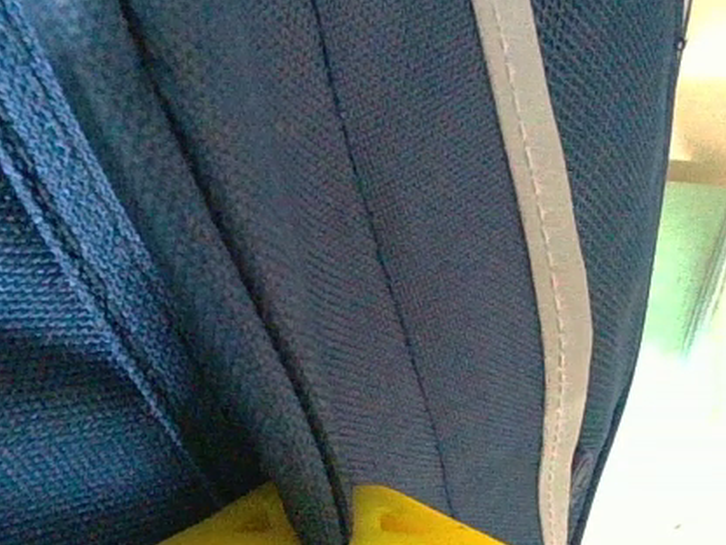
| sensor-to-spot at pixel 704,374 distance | 49.9 cm |
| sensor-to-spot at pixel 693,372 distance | 46.1 cm |
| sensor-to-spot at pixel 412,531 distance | 7.8 cm |
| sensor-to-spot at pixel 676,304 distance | 48.3 cm |
